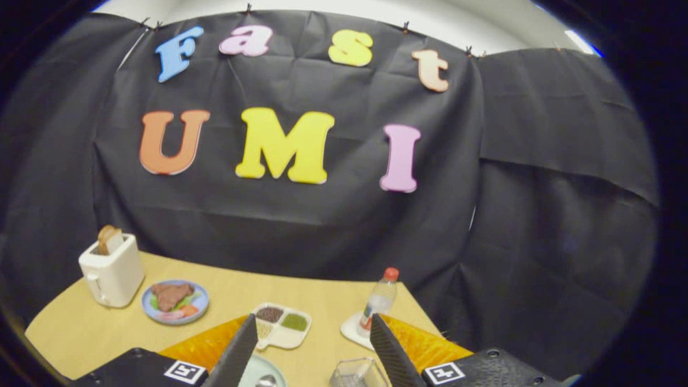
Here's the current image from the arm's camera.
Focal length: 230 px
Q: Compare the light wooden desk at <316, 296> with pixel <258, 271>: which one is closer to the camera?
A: The light wooden desk at <316, 296> is closer.
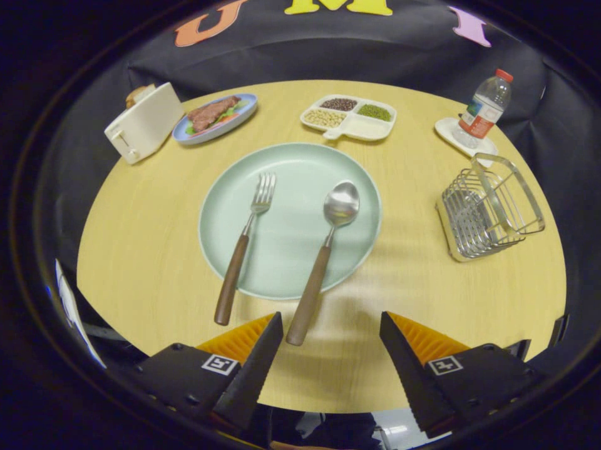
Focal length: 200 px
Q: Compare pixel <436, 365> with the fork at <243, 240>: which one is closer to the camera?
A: Pixel <436, 365> is closer.
